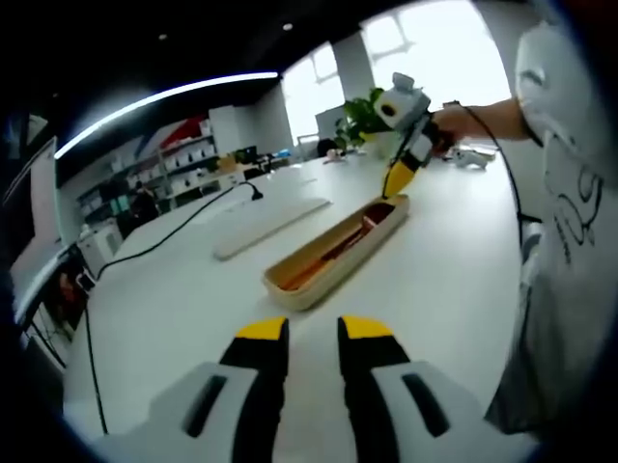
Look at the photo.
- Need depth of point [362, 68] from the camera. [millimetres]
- 2081 mm.
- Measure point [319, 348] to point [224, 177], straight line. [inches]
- 113.2 in.
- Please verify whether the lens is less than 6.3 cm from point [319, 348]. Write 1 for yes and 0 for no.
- 0
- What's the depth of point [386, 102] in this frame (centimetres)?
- 24.3 cm.
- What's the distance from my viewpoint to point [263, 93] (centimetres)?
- 407.4 cm.
